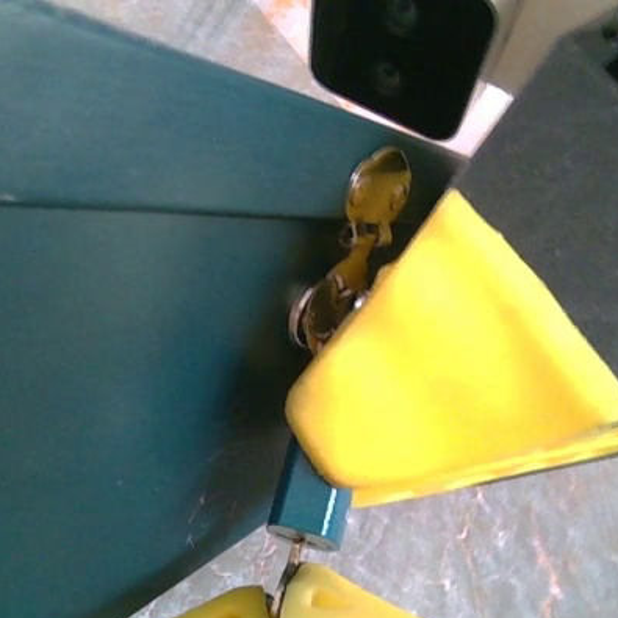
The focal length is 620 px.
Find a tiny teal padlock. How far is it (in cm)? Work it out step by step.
Position in the image: (310, 512)
Edges: (277, 485), (349, 506)
Apparent size = sqrt((349 - 277)^2 + (506 - 485)^2) = 75 px
True size ≈ 1.1 cm
Depth = focal length * true size / apparent size = 620 * 1.1 / 75 = 9.1 cm
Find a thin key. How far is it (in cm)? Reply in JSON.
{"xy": [285, 576], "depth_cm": 9.0}
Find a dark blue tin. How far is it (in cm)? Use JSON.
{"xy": [8, 391], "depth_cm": 5.5}
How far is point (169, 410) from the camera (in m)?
0.07
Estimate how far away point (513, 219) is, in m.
0.08
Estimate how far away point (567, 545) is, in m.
0.38
